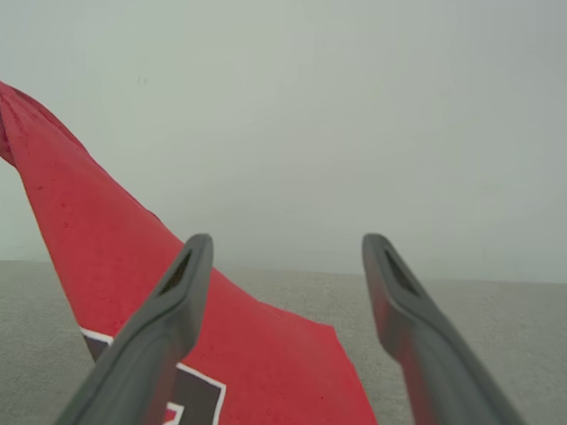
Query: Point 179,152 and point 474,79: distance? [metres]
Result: About 0.469 m apart.
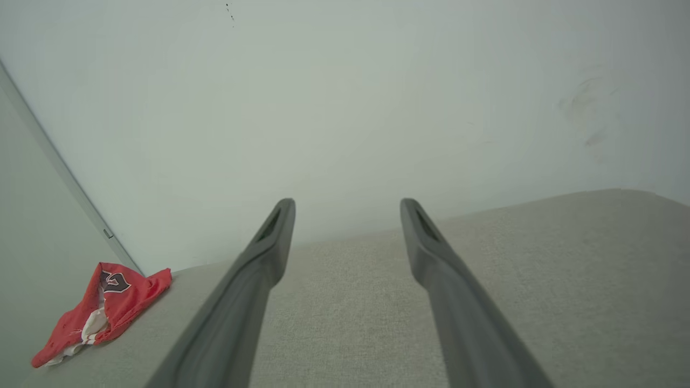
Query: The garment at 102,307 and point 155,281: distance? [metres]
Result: About 0.096 m apart.
